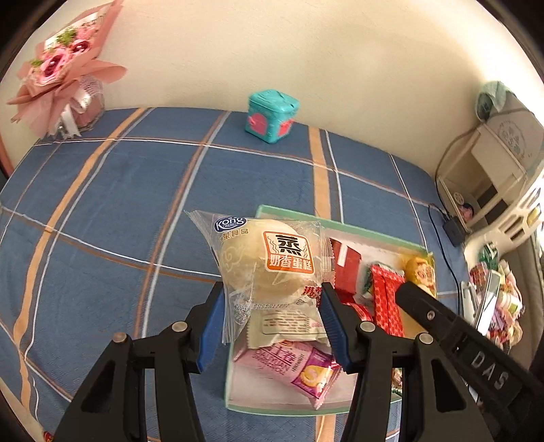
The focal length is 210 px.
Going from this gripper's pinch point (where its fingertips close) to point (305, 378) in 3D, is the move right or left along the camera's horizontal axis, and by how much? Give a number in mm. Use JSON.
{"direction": "right", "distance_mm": 32}

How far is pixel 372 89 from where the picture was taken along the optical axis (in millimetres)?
379

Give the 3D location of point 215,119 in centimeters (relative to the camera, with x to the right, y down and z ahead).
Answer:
(-11.9, -24.5, 38.9)

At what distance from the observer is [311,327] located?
17.5cm

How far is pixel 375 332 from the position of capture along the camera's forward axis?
69mm

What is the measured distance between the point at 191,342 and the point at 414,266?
1.007ft

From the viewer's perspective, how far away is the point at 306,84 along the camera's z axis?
15.53 inches

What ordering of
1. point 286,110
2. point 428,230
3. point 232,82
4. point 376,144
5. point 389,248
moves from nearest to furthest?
point 389,248 < point 286,110 < point 428,230 < point 232,82 < point 376,144

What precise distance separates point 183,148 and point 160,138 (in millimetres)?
65

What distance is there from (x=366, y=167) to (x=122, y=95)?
667mm

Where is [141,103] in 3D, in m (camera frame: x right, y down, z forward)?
(-0.354, -0.356, 0.407)

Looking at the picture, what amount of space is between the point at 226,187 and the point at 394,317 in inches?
10.97

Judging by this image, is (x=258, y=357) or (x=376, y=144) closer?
(x=258, y=357)

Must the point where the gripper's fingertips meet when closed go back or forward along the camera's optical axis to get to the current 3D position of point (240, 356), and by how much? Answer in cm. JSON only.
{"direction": "forward", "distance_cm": 3.8}

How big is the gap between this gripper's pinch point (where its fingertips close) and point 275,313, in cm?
5.8

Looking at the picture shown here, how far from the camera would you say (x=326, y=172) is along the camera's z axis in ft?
1.175

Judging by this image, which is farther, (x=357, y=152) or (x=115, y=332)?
(x=357, y=152)

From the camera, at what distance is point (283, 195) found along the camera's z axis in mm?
310

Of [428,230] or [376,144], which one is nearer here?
[428,230]

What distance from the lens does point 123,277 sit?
20.1cm

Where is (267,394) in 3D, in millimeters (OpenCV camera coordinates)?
(-4, 168, 171)

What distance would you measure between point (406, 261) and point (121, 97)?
0.777 meters

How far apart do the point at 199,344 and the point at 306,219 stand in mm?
220

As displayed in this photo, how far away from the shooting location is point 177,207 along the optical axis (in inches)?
10.38

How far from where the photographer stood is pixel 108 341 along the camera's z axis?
0.158 m

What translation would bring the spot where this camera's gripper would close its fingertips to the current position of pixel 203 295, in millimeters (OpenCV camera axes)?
(-74, 33, 85)

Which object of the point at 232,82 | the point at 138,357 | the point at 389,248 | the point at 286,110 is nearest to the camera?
the point at 138,357
